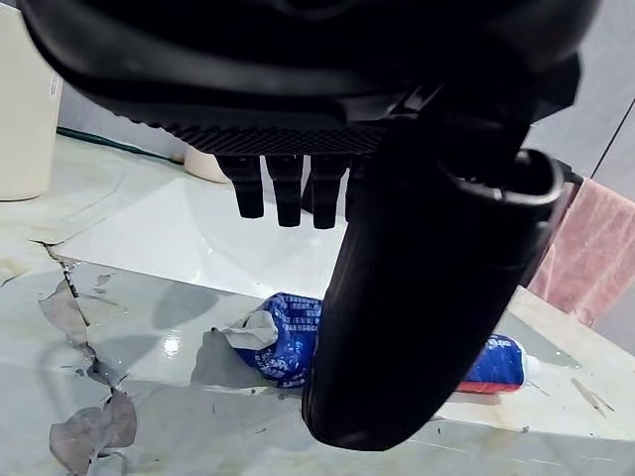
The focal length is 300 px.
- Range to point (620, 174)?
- I'd estimate 72.1 cm.
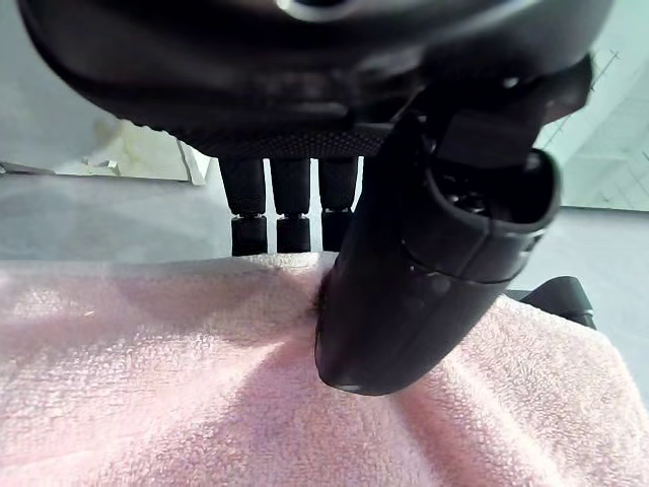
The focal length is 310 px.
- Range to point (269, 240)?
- I'd estimate 15.1 cm.
